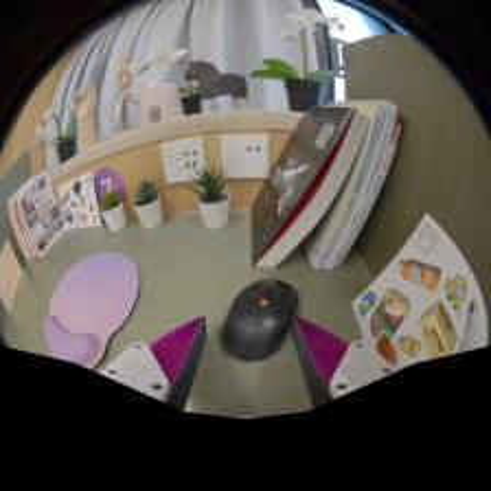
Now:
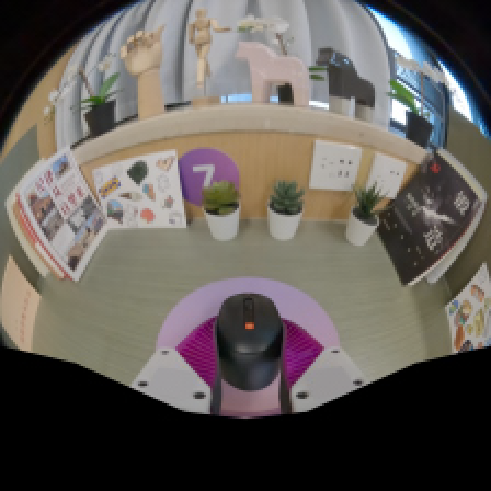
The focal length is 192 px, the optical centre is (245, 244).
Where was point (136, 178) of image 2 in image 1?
[77, 192]
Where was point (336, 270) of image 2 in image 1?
[173, 248]
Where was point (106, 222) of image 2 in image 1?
[64, 224]
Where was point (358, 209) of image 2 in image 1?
[206, 193]
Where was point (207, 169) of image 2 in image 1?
[107, 182]
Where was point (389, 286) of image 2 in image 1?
[228, 264]
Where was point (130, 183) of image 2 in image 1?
[74, 195]
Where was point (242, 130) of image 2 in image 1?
[119, 151]
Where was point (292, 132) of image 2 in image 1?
[146, 143]
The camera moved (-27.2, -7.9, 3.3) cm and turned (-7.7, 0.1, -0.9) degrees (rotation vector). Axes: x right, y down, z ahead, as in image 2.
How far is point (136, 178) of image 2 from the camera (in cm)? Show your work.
Match in image 1: (77, 192)
Lens distortion: too large to triangulate
Estimated depth ≈ 30.1 cm
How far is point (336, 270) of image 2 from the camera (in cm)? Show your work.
Match in image 1: (173, 248)
Lens distortion: too large to triangulate
Estimated depth ≈ 28.4 cm
